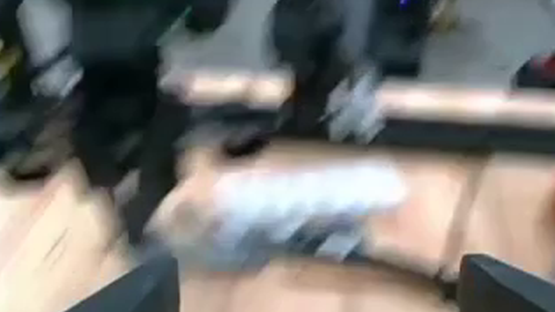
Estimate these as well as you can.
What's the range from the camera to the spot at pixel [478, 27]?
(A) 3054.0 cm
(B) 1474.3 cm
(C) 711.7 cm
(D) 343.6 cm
D

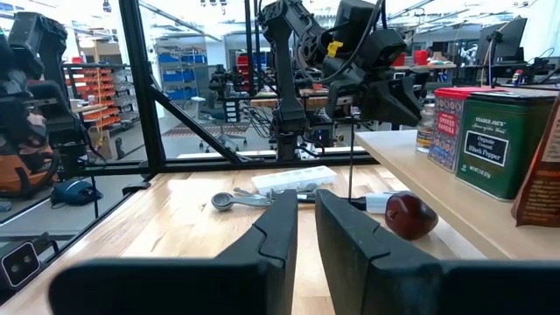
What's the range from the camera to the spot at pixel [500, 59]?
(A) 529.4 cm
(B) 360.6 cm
B

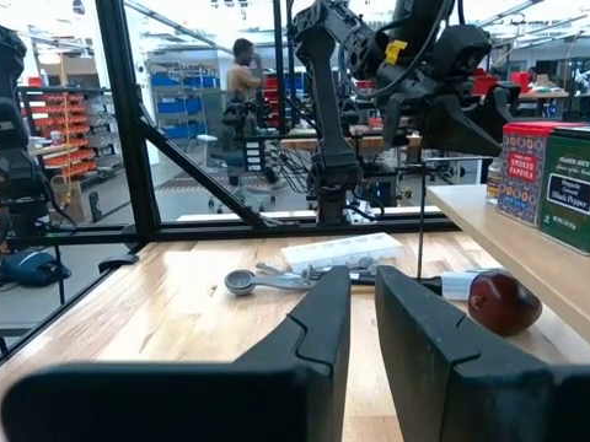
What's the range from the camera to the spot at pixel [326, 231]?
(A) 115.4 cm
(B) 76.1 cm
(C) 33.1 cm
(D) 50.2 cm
B

